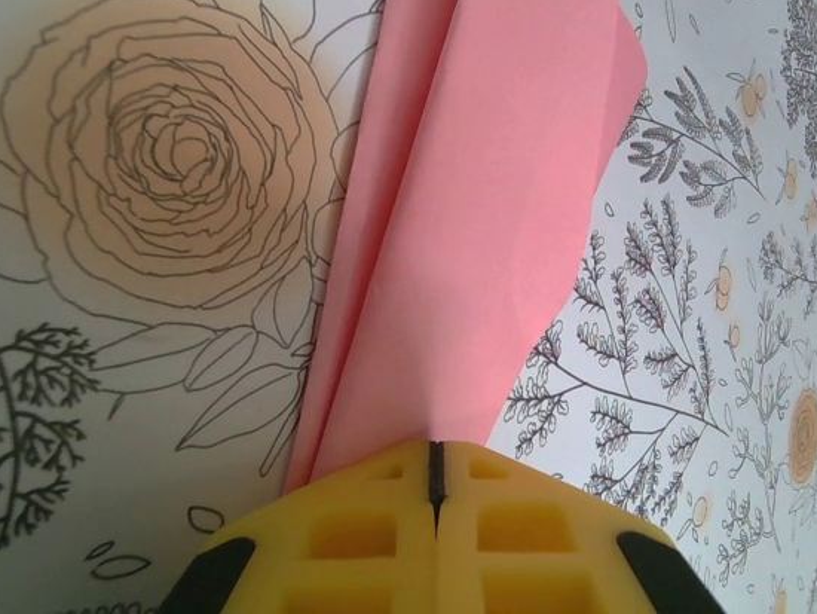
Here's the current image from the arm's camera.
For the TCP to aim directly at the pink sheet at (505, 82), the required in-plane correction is 0.012m right and 0.056m up.
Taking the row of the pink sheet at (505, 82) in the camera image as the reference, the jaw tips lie below it.
